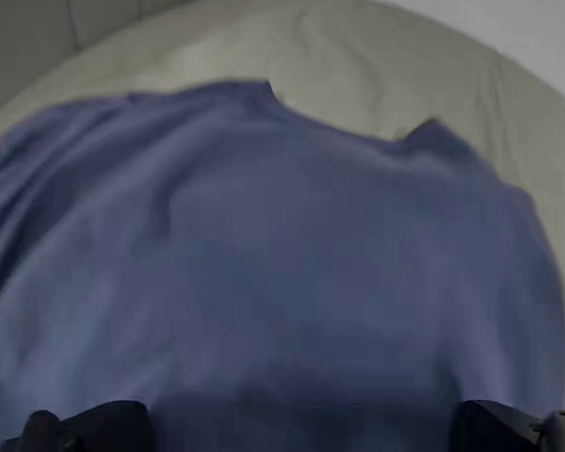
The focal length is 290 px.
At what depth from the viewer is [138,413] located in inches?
3.71

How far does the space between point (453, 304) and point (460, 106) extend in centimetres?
21.9

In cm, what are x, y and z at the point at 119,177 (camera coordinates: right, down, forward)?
(-11.0, -3.6, 17.9)

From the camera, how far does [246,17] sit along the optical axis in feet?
1.16

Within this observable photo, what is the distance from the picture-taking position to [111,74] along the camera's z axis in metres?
0.24

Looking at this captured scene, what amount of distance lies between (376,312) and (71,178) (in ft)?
0.73

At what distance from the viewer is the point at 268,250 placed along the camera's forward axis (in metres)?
0.15

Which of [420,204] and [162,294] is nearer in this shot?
[162,294]

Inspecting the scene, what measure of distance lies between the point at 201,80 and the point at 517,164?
0.933ft

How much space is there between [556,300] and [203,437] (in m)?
0.25

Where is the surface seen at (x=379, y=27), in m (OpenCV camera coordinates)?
(0.146, -0.328, 0.390)

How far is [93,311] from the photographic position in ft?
0.42

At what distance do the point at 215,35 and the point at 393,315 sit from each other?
13.53 inches

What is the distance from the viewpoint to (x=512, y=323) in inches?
5.36

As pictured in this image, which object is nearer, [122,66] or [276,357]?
[276,357]

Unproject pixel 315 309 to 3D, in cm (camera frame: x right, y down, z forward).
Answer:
(1.6, 4.0, 13.6)

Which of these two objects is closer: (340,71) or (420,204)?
(420,204)

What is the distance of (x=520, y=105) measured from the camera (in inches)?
12.19

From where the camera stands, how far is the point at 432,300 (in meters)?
0.14

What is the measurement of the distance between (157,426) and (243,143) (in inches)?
6.95

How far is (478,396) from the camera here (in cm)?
11.2

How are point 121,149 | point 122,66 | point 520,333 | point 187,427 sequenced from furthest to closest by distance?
point 122,66 → point 121,149 → point 520,333 → point 187,427

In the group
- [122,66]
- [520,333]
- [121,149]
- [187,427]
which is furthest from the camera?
[122,66]
